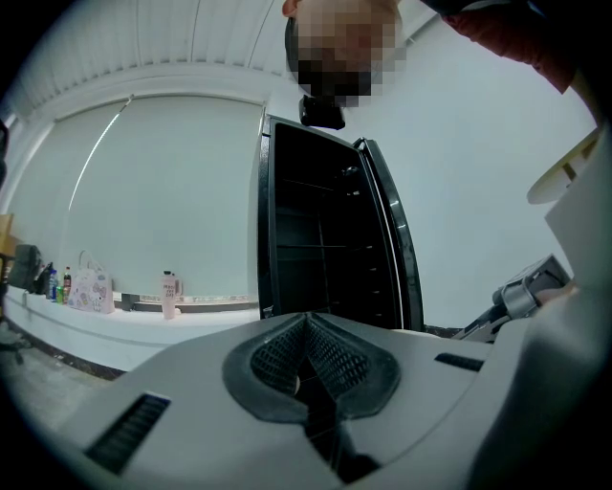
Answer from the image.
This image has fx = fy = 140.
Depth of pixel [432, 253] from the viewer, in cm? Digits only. 90.3
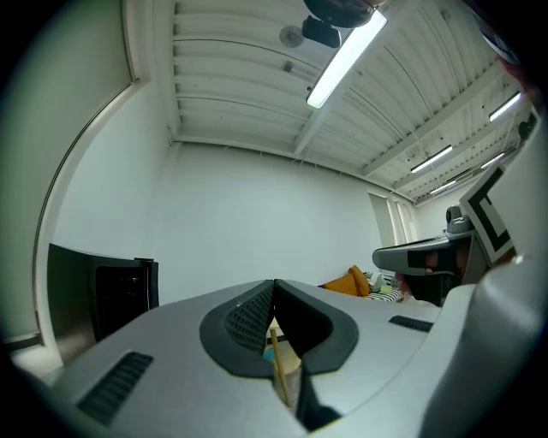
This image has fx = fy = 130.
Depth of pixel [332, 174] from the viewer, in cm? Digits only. 260.8
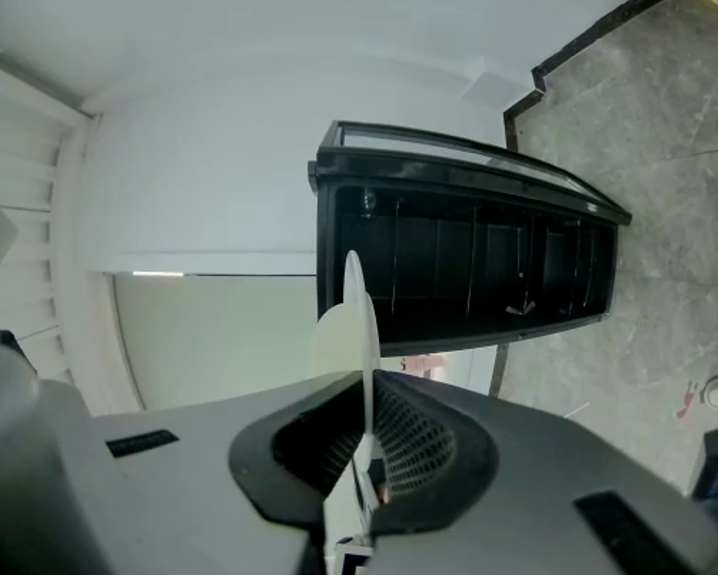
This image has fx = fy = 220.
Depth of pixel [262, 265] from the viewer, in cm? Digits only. 94.4
